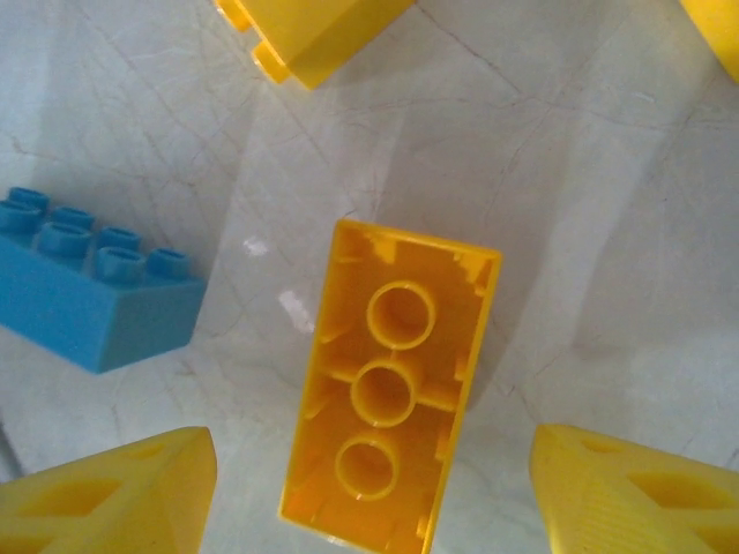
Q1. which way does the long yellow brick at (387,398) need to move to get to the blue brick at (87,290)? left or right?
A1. Left.

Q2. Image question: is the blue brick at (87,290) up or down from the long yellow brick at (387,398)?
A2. Up.

